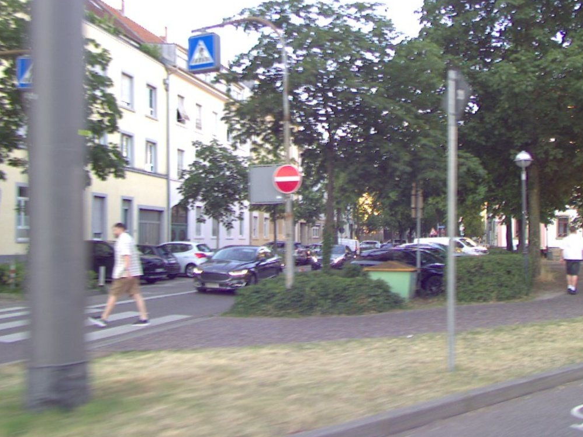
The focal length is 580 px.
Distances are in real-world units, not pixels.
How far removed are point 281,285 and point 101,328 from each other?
13.5 feet

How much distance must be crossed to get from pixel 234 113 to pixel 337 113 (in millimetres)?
3675

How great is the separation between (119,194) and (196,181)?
546 centimetres

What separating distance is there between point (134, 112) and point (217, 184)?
783 cm

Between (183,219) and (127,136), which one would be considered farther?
(183,219)

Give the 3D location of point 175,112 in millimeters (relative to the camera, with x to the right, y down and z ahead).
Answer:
(-8162, -7201, 41105)

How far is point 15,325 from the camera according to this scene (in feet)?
34.5

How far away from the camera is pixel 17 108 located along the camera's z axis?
57.7 feet

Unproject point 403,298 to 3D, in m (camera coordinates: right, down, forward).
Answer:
(2.49, 1.72, 12.90)

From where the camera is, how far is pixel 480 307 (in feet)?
38.5

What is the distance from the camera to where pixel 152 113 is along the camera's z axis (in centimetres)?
3452

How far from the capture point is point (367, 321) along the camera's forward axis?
411 inches

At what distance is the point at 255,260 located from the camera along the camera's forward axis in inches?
712

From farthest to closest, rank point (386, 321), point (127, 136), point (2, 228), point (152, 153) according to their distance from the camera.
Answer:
point (152, 153) → point (127, 136) → point (2, 228) → point (386, 321)

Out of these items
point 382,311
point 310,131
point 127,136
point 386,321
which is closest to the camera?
point 386,321

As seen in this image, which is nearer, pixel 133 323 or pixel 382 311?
pixel 133 323

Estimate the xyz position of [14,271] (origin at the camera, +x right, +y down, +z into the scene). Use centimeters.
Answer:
(-768, 141, 1608)

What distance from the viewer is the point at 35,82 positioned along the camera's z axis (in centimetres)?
454

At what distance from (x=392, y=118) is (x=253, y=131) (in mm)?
3686

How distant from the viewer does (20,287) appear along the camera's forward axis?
1569cm

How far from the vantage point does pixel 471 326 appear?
9.51m

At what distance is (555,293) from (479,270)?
2.77 m
